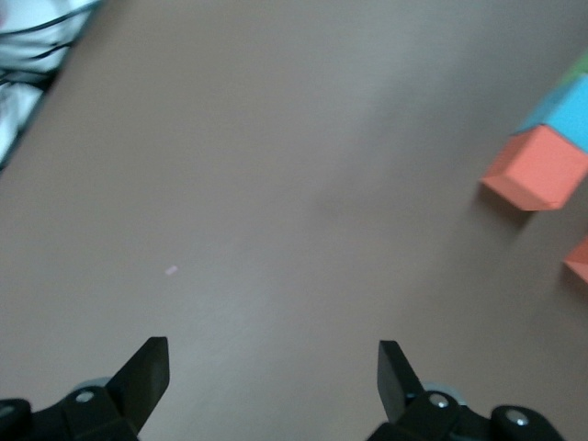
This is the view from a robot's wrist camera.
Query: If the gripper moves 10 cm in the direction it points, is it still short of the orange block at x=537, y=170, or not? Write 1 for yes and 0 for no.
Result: 1
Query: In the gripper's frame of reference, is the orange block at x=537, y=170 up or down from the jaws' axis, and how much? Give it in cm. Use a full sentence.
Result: The up/down move of the end effector in its own frame that lines it up with the orange block at x=537, y=170 is 9.9 cm up.
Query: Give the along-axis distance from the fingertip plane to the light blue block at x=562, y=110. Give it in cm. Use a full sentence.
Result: The fingertips would draw level with the light blue block at x=562, y=110 after a forward move of 19.9 cm.
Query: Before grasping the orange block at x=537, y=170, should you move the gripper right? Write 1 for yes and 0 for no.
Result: 1
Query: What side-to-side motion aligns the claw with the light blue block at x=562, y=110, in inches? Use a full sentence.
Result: The side offset from the fingertips to the light blue block at x=562, y=110 works out to 10.7 in right.
